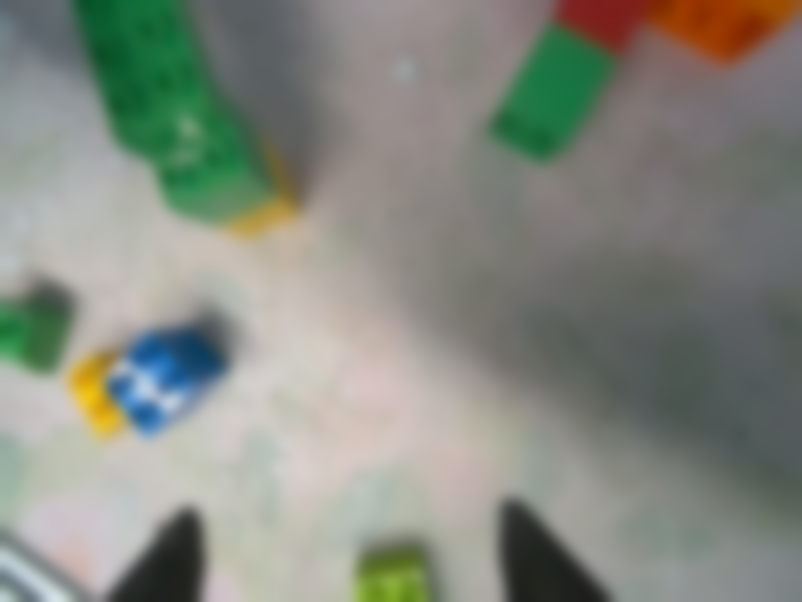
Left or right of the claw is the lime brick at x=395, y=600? right
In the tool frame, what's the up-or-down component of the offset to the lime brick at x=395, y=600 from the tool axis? 4.4in down
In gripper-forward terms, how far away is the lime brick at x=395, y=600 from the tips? 1.8in
